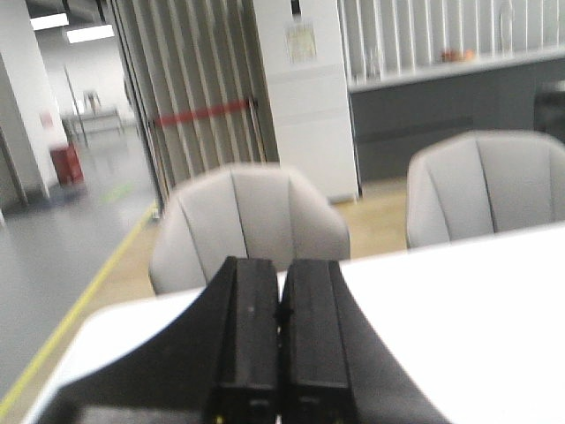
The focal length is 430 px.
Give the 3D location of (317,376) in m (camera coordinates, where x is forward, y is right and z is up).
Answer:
(0.074, 0.006, -0.031)

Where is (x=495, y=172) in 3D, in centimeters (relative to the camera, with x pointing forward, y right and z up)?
(108.1, 52.7, 4.9)

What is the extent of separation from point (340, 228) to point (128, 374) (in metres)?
1.022

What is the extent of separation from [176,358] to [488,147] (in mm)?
1164

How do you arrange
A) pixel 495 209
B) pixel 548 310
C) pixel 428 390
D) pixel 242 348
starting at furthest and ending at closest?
pixel 495 209 → pixel 548 310 → pixel 428 390 → pixel 242 348

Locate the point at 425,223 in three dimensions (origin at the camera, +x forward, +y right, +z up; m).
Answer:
(1.009, 0.330, -0.073)

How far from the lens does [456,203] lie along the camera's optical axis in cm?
106.7

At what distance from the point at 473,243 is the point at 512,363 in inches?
14.25

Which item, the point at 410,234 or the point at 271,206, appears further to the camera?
the point at 271,206

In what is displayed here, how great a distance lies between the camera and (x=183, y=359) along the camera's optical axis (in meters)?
0.072

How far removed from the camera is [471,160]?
1.091 meters

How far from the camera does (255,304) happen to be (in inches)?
3.72

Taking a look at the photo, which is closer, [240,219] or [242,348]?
[242,348]

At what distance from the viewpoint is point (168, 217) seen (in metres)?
1.099

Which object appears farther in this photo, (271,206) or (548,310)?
(271,206)

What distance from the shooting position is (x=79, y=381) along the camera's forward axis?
0.217 ft

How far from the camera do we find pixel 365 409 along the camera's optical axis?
67 millimetres

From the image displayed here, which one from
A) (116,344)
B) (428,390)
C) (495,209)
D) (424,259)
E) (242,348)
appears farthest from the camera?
(495,209)

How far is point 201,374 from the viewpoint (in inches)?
2.68

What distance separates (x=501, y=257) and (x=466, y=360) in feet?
1.020

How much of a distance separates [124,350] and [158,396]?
2.392 ft

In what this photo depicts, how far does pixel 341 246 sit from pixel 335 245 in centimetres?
1.4

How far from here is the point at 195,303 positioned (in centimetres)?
9.2
